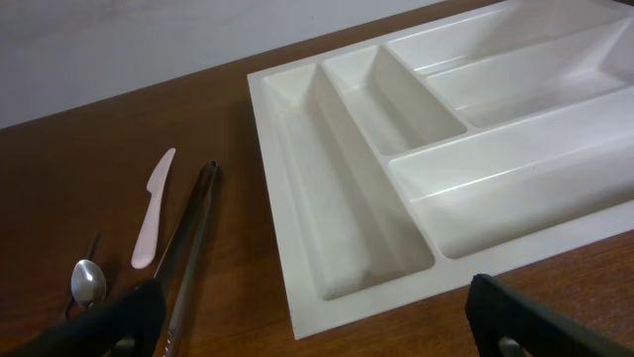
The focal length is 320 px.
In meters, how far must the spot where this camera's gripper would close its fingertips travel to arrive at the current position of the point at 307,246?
0.118

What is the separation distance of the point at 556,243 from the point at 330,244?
0.496 feet

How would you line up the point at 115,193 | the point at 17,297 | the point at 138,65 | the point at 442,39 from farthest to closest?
the point at 138,65
the point at 442,39
the point at 115,193
the point at 17,297

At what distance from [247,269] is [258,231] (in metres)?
0.037

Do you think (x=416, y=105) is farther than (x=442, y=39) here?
No

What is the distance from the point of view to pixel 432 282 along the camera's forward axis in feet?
0.584

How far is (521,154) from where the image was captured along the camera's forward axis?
0.276m

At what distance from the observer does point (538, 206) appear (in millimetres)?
255

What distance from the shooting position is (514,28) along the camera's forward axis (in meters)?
0.425

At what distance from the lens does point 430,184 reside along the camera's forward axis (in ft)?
0.901

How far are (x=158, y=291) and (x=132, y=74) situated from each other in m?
0.558

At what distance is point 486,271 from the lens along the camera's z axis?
17.7 centimetres

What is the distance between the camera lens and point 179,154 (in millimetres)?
394

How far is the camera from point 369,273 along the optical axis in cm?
24.0

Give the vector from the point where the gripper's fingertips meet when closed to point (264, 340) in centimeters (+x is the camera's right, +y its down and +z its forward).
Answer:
(-3.6, 7.7, 12.5)

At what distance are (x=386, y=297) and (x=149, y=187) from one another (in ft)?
0.969

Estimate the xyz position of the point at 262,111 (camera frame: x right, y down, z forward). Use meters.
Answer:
(-0.058, -0.069, 0.329)

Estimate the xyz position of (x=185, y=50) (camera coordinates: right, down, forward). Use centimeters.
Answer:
(-22.1, -21.5, 53.2)

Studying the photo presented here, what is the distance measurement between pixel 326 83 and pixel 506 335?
33.0 centimetres

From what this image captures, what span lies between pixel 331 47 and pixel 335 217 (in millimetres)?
354

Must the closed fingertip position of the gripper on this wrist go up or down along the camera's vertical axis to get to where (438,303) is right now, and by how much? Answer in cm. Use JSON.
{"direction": "down", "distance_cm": 5.0}

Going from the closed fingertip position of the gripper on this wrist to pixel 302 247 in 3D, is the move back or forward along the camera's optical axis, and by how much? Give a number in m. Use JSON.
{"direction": "forward", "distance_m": 0.110}

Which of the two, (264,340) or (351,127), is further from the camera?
(351,127)

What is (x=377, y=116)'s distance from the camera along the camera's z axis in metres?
0.377

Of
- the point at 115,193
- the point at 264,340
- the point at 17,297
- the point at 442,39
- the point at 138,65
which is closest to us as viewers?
the point at 264,340

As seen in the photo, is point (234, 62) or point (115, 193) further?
point (234, 62)

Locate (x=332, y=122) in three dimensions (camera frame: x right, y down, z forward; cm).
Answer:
(1.6, -6.4, 36.4)
